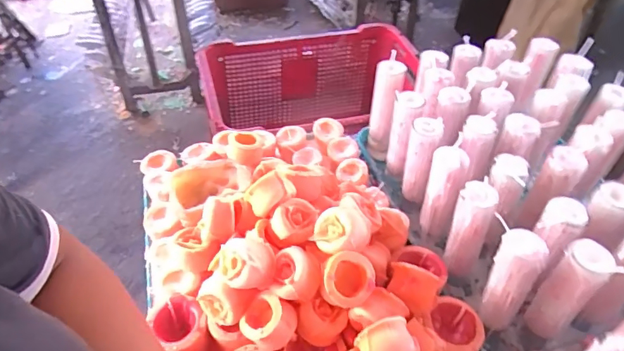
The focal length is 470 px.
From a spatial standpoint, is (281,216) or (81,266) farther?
(281,216)

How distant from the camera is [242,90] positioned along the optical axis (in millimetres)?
1228

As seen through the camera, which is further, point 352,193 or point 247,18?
point 247,18

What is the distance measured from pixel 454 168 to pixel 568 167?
0.128 meters

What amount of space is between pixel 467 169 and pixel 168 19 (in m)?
2.183

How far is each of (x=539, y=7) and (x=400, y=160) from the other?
1.537 m

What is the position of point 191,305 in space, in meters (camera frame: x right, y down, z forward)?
(-0.140, 0.149, 0.547)

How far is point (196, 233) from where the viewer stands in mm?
584

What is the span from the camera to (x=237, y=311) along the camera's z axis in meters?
0.512

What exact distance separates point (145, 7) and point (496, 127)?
1635mm

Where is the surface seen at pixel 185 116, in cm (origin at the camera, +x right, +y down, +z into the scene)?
(-58.0, -27.1, 213.4)

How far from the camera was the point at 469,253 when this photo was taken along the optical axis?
1.904 ft

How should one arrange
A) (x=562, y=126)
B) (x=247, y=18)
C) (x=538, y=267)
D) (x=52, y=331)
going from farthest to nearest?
1. (x=247, y=18)
2. (x=562, y=126)
3. (x=538, y=267)
4. (x=52, y=331)

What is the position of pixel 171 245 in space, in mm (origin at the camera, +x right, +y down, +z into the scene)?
(-181, 90, 606)

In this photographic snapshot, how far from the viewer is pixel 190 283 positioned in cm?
56.6

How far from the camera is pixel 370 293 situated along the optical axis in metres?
0.496

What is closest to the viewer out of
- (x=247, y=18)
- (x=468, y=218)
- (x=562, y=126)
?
(x=468, y=218)

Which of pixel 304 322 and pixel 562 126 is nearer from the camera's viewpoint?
pixel 304 322

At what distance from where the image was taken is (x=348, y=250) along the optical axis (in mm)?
498

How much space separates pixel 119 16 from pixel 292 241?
181.2 centimetres

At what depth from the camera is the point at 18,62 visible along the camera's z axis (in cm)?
215.4

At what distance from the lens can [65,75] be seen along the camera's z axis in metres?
2.157

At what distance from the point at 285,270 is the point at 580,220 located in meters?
0.315
